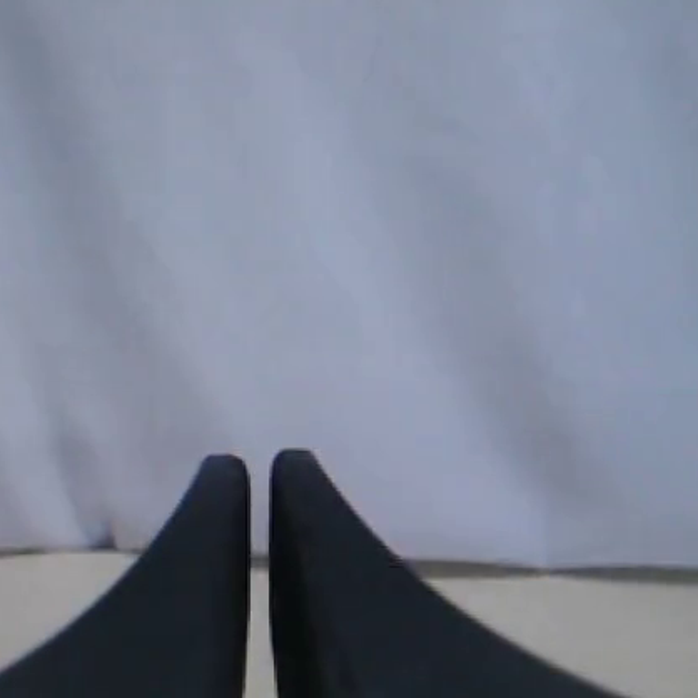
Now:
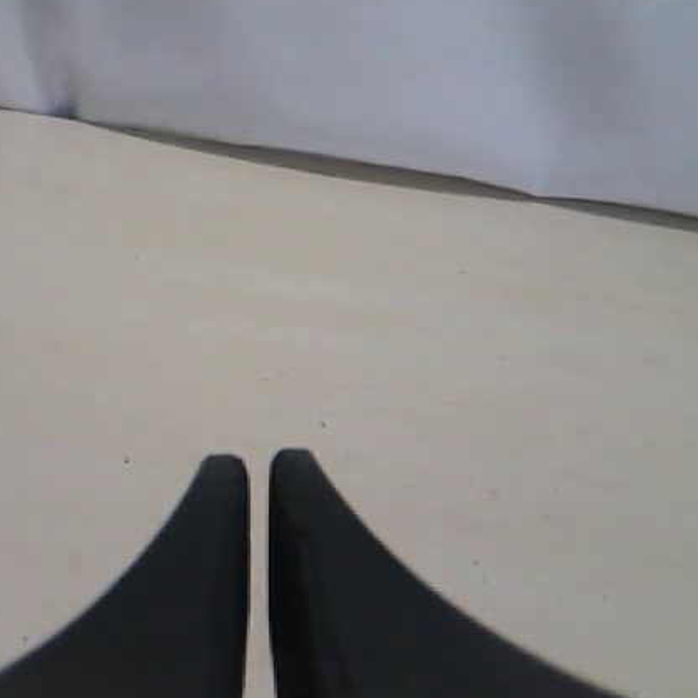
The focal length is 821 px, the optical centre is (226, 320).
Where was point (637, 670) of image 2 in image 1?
out of view
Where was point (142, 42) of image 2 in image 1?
[163, 482]
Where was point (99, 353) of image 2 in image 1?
out of view
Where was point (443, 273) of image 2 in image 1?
hidden
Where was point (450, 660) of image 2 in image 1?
on the gripper
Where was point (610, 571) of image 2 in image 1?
out of view
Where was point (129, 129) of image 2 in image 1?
hidden
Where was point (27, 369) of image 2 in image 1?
out of view
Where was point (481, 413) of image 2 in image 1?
out of view
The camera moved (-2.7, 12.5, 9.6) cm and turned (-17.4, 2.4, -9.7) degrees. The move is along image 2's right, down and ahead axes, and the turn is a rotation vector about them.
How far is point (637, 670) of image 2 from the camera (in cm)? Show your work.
Match in image 1: out of view, so can't triangulate
Depth ≈ 31.7 cm
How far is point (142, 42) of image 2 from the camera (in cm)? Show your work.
Match in image 1: (163, 482)
Lens distortion: small
Without the rotation = (163, 482) rotated by (17.4, -2.4, 9.7) degrees = (124, 216)
Shift in y = 216 - 42 = 174 px
Pixels from centre = 216 - 320 = -104 px
Depth = (focal length × move down - pixels from centre × move ahead) / shift = (821 × 12.5 - (-104) × 9.6) / 174 = (10262.5 - (-998.4)) / 174 = 11260.9 / 174 = 64.7 cm
